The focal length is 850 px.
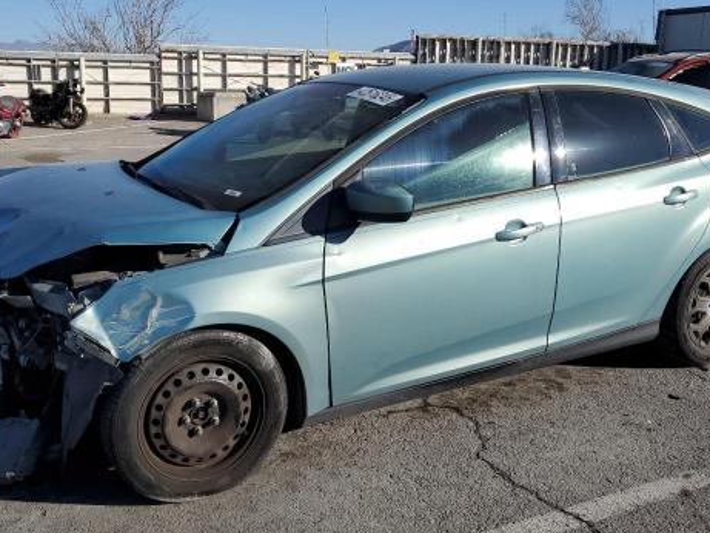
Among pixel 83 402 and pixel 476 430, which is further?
pixel 476 430

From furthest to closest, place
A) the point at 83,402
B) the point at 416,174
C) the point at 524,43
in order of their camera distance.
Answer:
the point at 524,43 > the point at 416,174 > the point at 83,402

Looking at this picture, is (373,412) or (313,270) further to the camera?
(373,412)

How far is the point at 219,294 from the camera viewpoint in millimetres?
3173

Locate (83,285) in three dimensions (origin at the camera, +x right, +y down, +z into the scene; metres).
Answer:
(-1.04, 0.07, 3.22)

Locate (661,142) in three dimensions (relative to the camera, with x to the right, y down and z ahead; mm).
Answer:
(1609, -651, 4501)

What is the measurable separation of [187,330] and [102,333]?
1.00 ft

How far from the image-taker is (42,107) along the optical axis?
1962cm

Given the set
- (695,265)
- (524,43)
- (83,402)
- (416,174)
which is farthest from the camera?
(524,43)

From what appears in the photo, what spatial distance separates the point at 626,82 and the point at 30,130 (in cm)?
1721

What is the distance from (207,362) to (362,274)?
72 cm

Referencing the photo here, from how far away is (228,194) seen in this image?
11.9ft

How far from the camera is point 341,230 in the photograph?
347 centimetres

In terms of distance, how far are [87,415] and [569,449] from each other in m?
2.14

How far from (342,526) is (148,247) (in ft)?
4.27

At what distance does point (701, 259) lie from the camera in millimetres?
4574

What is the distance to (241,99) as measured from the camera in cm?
2362

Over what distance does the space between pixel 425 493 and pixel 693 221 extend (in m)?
2.13

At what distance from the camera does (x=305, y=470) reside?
3620 mm

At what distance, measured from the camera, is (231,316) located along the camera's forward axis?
3.19 metres

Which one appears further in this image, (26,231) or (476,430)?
(476,430)

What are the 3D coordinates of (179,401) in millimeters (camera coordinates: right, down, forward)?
(-672, 515, 3221)

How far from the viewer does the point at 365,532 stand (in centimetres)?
316
